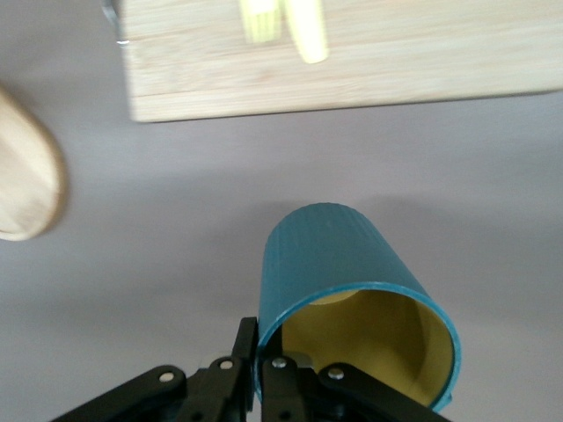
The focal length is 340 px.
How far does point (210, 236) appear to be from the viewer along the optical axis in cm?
31.3

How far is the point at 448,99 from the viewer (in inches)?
9.65

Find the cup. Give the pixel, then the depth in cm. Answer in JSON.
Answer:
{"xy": [339, 264], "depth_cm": 14.0}

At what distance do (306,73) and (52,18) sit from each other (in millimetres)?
239

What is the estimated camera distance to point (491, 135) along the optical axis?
9.77 inches

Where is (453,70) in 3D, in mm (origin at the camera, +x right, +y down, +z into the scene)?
(119, -99, 236)

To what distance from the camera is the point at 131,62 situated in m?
0.288

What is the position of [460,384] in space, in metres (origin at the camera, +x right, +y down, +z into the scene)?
(0.151, 0.148, 0.288)

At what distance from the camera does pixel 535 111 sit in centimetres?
23.9

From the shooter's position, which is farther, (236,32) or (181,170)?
(181,170)

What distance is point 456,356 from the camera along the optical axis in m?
0.135

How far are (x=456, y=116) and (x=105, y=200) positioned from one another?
318 mm

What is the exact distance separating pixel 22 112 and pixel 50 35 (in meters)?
0.077

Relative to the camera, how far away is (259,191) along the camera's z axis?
294 millimetres

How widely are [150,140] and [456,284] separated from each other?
290 mm

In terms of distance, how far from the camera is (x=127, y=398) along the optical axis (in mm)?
98

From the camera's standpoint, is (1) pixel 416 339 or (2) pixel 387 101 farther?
(2) pixel 387 101

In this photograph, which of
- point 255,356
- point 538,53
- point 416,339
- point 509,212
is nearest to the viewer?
point 255,356
